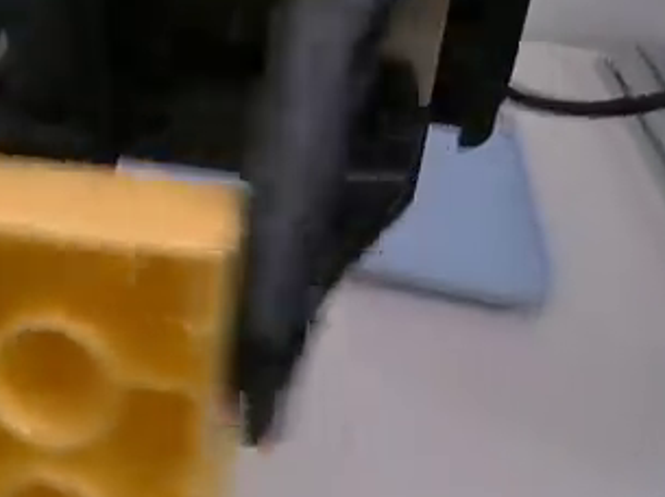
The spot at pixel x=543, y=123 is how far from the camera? 734 millimetres
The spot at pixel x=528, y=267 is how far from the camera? 536 millimetres
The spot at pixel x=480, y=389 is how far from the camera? 452 millimetres
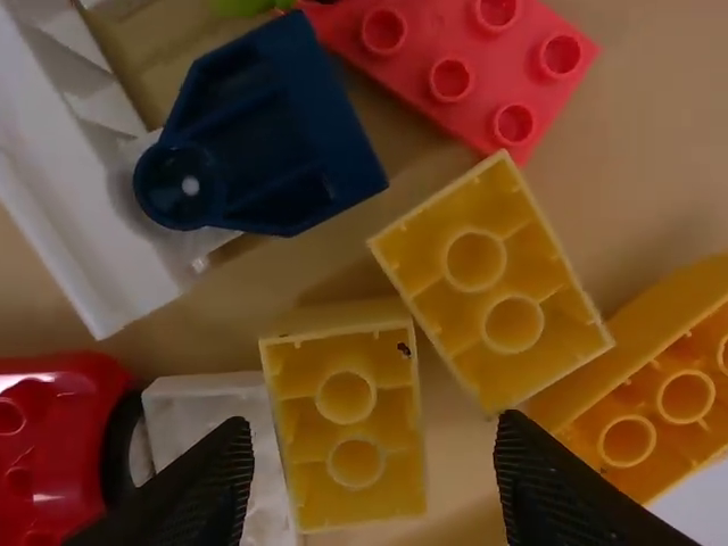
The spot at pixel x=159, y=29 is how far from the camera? 96 millimetres
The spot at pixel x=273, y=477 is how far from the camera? 109 millimetres
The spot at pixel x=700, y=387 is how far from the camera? 99 millimetres
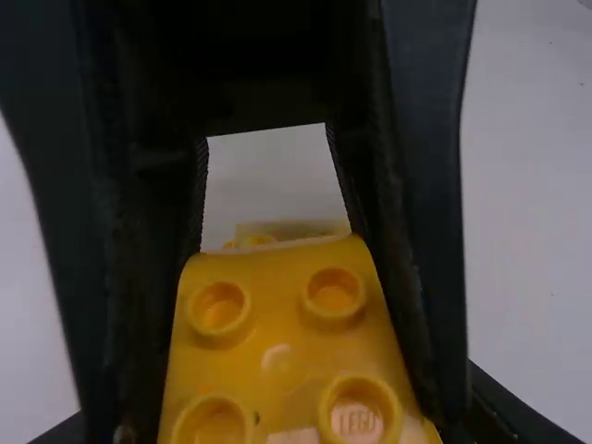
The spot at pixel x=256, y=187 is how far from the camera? 166 millimetres
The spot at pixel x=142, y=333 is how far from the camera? 44 millimetres
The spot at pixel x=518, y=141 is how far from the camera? 184 millimetres
